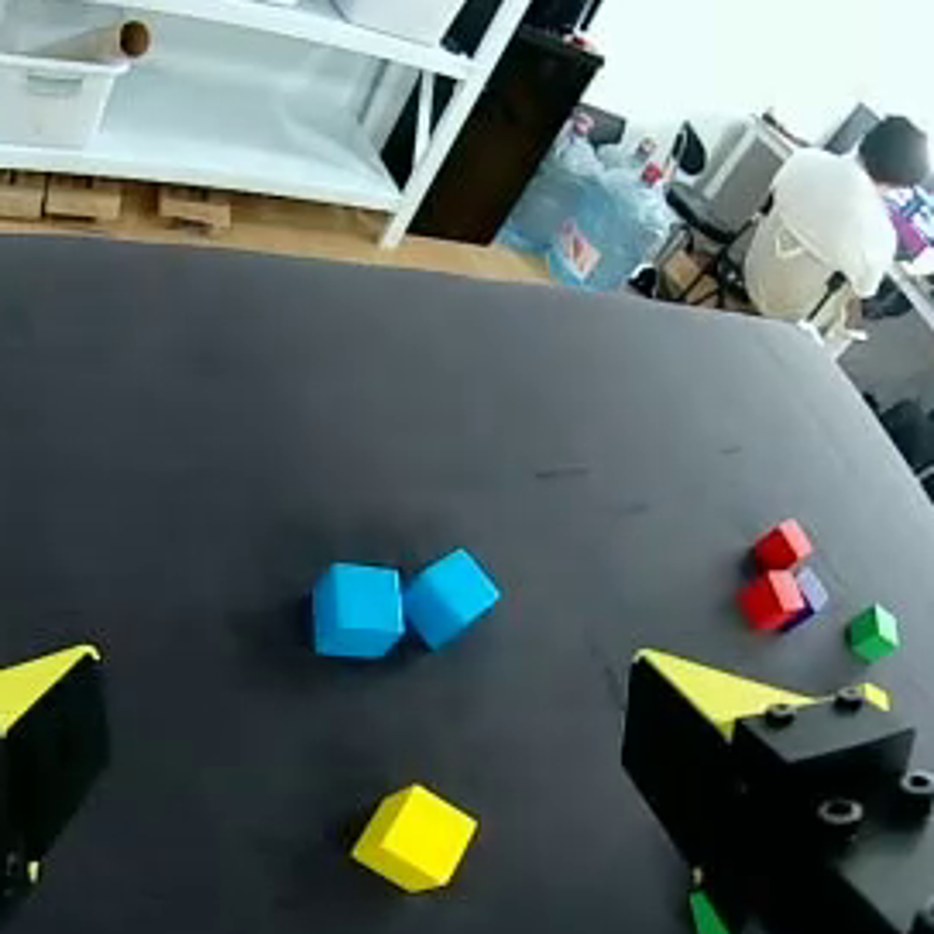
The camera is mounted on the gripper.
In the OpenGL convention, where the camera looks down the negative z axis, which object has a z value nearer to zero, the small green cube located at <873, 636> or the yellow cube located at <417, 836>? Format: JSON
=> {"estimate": "the yellow cube"}
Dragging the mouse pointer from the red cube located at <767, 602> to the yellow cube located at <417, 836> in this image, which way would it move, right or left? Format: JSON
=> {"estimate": "left"}
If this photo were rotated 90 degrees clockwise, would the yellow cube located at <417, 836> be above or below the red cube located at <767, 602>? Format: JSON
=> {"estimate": "above"}
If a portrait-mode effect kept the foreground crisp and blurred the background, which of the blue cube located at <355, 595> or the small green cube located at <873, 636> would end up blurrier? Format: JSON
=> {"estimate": "the small green cube"}
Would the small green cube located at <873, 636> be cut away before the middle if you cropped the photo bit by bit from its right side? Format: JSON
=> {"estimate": "yes"}
